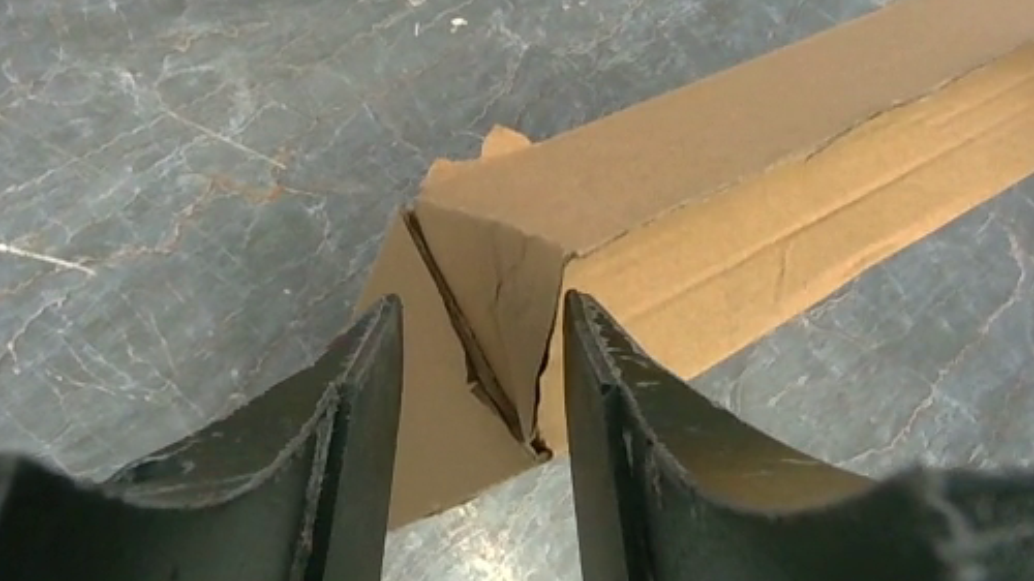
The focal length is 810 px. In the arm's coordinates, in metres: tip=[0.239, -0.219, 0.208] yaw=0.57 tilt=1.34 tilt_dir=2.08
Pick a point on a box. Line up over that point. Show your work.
Box: pixel (832, 118)
Where the gripper would land: (458, 342)
Offset right in the picture ≈ 0.081 m
Offset up in the picture ≈ 0.052 m
Picture right, in the arm's axes = (cos(yaw), sin(yaw)) = (cos(0.57), sin(0.57)) = (0.842, 0.540)
Picture up, in the arm's axes = (-sin(yaw), cos(yaw)) = (-0.540, 0.842)
Move = offset right × picture right + offset up × picture up = 0.081 × (0.842, 0.540) + 0.052 × (-0.540, 0.842) = (0.040, 0.088) m
Target = tip + move = (0.239, -0.219) + (0.040, 0.088) = (0.279, -0.131) m
Distance to move = √(0.040² + 0.088²) = 0.097 m
Lined up to begin with (within 0.02 m)? 0.097 ≥ 0.02, so no
